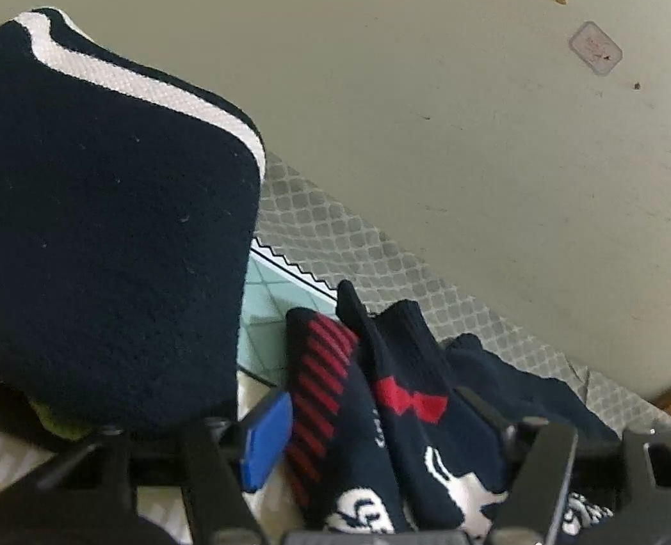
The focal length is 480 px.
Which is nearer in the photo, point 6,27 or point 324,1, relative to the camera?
point 6,27

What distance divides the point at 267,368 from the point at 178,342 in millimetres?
70

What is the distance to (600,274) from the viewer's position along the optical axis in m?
0.325

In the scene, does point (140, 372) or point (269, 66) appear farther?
point (269, 66)

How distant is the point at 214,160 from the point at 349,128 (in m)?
0.131

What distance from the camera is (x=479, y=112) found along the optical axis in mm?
280

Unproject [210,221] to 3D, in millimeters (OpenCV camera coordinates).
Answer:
(-47, -19, 175)

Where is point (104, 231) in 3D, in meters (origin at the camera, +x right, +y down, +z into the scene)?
(-0.075, -0.014, 0.144)

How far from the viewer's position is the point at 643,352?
358mm

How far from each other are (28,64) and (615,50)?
0.314 meters

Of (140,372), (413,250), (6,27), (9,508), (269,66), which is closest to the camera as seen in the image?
(9,508)

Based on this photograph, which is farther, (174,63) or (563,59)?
(174,63)

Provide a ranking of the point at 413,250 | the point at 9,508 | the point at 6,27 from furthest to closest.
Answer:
the point at 413,250 → the point at 6,27 → the point at 9,508

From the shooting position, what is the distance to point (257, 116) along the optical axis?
0.999ft

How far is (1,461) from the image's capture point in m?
0.114

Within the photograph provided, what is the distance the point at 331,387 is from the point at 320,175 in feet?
0.565

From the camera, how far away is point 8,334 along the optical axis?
11.0 cm

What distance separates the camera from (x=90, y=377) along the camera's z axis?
0.119m

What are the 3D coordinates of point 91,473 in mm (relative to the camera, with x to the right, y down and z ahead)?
(-49, 39, 80)

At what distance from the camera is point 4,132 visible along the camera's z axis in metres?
0.136

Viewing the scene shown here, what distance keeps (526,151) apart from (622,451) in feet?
0.811

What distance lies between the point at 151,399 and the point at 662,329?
1.299 ft

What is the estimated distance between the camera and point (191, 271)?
0.157 meters
